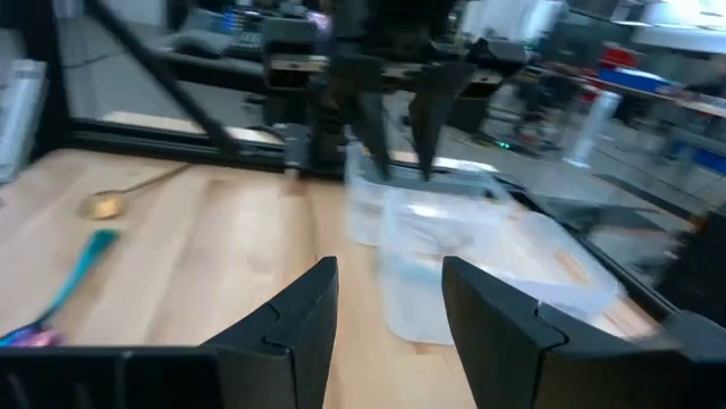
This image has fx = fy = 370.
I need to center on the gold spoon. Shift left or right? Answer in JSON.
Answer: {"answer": "left"}
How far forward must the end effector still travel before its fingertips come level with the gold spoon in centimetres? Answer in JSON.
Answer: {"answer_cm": 26.3}
